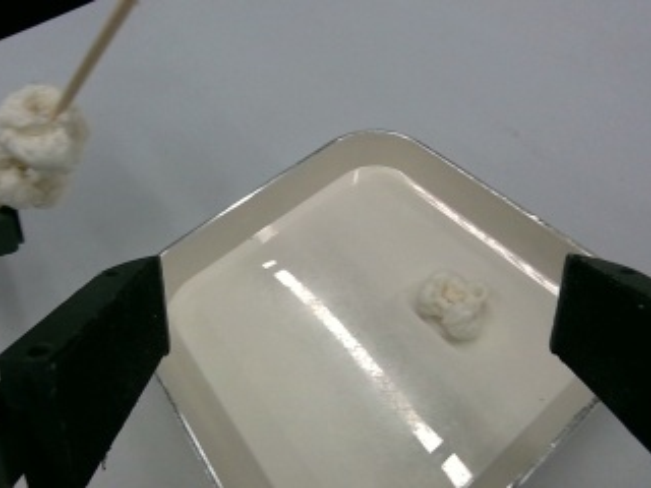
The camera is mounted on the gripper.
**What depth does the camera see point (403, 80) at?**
In camera coordinates, point (403, 80) has a depth of 269 mm.

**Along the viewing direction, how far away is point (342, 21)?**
The depth of point (342, 21) is 322 mm.

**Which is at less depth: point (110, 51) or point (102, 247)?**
Of point (110, 51) and point (102, 247), nearest the camera position is point (102, 247).

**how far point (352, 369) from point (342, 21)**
Going straight from point (352, 369) to point (342, 21) covers 261 mm.

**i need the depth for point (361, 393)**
From the look of it, point (361, 393) is 159 mm from the camera.

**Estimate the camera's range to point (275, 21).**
The camera is separated from point (275, 21) by 336 mm.

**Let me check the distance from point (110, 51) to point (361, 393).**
The real-world distance between point (110, 51) and point (361, 393) is approximately 331 mm.

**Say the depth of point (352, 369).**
Point (352, 369) has a depth from the camera of 165 mm.

